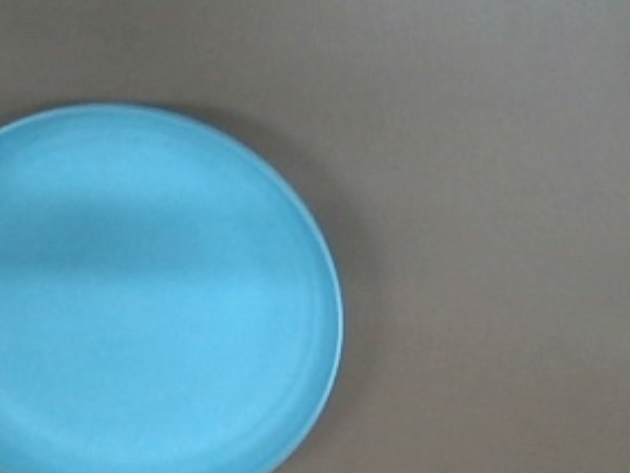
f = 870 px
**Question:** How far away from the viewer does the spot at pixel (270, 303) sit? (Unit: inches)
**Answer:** Looks like 15.6 in.

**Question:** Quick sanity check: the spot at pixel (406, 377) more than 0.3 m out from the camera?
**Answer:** yep

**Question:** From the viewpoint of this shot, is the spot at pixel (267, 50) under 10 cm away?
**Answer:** nope

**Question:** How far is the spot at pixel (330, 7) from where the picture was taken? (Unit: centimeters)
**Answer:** Roughly 35.8 cm from the viewpoint.

